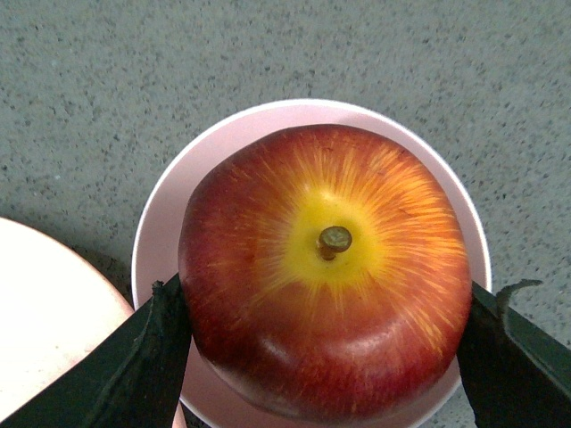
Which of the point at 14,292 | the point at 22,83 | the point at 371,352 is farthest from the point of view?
the point at 22,83

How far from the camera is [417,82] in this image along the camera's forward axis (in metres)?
0.193

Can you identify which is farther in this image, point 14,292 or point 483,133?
point 483,133

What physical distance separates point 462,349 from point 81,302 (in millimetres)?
131

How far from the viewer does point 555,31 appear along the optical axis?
8.08 inches

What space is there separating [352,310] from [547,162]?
0.168m

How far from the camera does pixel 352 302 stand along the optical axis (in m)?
0.073

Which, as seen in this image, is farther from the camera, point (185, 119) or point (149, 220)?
point (185, 119)

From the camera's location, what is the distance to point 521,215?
171mm

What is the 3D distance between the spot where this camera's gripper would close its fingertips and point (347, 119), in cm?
6.7

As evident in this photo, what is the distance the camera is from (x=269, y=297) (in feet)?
0.242

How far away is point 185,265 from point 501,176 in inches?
6.50

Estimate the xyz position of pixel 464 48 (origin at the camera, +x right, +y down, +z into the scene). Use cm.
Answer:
(10.2, -9.7, 20.0)

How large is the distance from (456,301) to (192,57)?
0.595 feet

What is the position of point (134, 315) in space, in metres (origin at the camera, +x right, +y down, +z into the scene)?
(-0.033, 0.021, 0.078)

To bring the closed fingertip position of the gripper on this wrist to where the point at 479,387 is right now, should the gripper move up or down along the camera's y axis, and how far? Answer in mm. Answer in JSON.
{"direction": "down", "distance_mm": 21}

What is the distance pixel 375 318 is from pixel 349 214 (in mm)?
23

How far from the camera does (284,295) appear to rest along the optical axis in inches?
2.91

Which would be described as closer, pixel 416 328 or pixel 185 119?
pixel 416 328

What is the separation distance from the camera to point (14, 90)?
0.185 meters

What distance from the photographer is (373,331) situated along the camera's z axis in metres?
0.071

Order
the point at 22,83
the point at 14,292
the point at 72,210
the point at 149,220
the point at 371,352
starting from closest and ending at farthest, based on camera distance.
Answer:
1. the point at 371,352
2. the point at 149,220
3. the point at 14,292
4. the point at 72,210
5. the point at 22,83

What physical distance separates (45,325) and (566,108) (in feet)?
0.896

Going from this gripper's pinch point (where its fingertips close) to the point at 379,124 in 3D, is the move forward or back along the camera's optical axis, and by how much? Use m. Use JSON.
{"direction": "forward", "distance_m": 0.031}

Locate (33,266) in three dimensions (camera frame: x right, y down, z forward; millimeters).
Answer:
(-97, 18, 136)

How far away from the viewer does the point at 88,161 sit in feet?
0.567

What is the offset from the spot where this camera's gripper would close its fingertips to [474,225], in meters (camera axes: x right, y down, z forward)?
(0.054, -0.017, 0.018)
